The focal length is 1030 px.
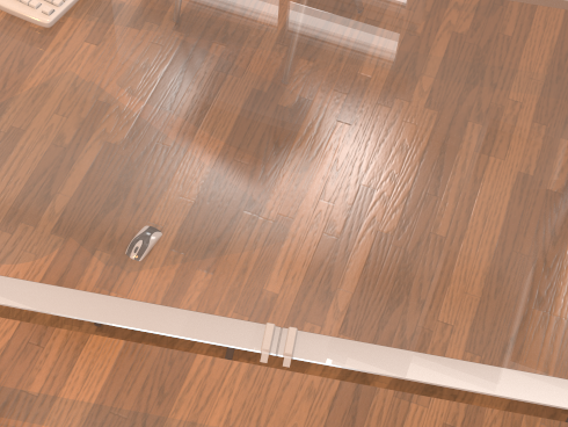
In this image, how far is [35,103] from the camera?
2003mm

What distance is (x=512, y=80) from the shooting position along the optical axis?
211cm

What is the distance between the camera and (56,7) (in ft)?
6.97

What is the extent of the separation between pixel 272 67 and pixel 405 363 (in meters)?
0.70

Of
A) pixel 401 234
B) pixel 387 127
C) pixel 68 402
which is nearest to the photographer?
pixel 401 234

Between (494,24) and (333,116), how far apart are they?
1.46 feet

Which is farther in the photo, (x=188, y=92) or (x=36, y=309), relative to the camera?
(x=188, y=92)

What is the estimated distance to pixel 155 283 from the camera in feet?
5.87

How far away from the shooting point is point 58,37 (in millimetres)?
2108

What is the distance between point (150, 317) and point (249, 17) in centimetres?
74

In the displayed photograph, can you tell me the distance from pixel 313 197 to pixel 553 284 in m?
0.46

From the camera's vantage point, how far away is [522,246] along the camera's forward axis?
1.88m

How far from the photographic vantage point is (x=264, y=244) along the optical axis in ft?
6.06

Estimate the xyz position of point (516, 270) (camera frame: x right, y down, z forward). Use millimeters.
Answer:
(417, 103, 1845)

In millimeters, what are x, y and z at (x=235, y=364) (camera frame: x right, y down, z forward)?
(-119, 374, 2534)

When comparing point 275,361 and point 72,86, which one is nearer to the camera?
point 275,361

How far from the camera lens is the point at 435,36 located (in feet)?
7.11

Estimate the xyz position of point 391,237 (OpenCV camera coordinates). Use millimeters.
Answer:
(195, 43, 1871)

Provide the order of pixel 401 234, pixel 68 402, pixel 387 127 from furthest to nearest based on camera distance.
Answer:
pixel 68 402, pixel 387 127, pixel 401 234

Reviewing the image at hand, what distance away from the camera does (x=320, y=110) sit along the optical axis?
2034 millimetres

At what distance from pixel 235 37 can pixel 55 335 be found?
36.1 inches

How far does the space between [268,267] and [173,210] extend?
0.69 ft

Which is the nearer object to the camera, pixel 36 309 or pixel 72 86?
pixel 36 309
